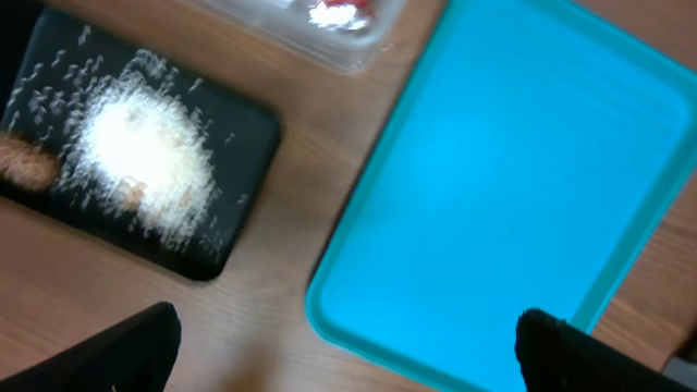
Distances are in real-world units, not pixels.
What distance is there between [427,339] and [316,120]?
27.0cm

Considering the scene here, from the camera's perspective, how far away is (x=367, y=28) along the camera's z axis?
0.340 meters

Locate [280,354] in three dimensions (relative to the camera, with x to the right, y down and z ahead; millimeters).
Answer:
(-78, 175, 393)

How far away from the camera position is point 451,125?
1.193 ft

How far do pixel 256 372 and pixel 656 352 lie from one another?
0.468 meters

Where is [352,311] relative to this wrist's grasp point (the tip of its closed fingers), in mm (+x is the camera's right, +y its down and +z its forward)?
(3, 92, 293)

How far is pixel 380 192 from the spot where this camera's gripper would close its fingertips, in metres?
0.279

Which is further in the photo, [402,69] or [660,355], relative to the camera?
[660,355]

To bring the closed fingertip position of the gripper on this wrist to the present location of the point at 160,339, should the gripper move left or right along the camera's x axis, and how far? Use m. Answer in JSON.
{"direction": "left", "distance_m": 0.046}

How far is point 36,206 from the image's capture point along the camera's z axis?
0.351m

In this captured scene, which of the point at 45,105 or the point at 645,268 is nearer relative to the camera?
the point at 45,105

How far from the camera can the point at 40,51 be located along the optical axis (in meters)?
0.333

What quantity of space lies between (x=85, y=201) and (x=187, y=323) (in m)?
0.165

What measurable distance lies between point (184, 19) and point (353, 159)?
21.1 centimetres

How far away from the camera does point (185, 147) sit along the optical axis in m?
0.353

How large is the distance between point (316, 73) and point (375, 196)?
137 millimetres

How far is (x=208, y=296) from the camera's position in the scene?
379mm

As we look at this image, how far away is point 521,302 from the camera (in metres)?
0.395

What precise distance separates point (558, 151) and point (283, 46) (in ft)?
0.996

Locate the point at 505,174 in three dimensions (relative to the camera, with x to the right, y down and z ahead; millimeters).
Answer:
(165, -24, 373)

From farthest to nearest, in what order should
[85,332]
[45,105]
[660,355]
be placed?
1. [660,355]
2. [85,332]
3. [45,105]

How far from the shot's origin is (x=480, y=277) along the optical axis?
38.9 centimetres

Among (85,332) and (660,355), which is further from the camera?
(660,355)

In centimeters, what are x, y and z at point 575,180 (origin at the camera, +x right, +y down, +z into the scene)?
(24.2, -1.9, 37.8)

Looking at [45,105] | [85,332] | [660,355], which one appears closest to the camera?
[45,105]

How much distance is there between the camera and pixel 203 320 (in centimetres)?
38.3

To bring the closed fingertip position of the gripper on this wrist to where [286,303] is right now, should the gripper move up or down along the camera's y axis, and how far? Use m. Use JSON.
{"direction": "down", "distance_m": 0.081}
